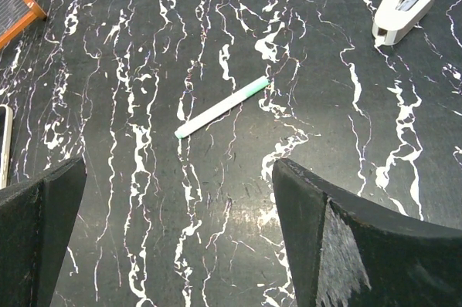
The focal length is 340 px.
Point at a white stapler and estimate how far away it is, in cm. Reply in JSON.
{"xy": [399, 12], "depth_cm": 34.8}
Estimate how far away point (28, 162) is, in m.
0.447
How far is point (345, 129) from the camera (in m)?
0.343
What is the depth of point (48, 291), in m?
0.112
